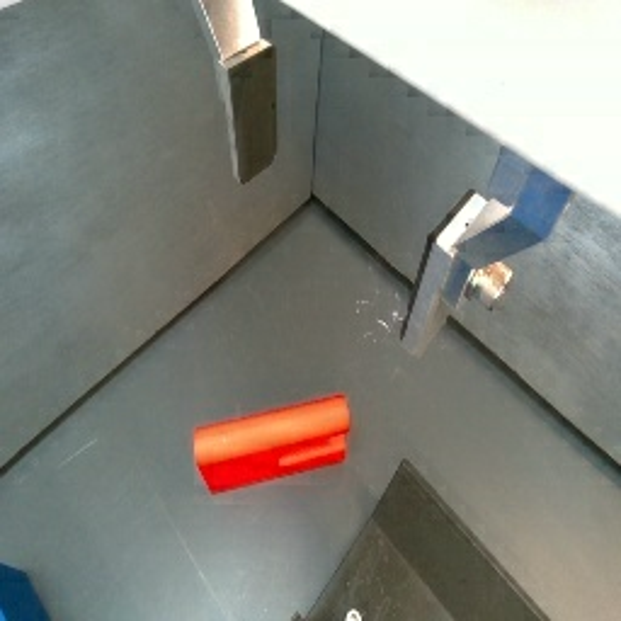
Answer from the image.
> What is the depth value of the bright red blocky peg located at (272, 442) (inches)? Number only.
9.6
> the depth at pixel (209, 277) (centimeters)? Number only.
35.3
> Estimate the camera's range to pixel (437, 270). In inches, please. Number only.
4.3
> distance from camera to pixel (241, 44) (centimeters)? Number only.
11.7
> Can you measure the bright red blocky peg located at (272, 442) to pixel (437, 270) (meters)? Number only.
0.163
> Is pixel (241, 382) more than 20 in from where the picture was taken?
No
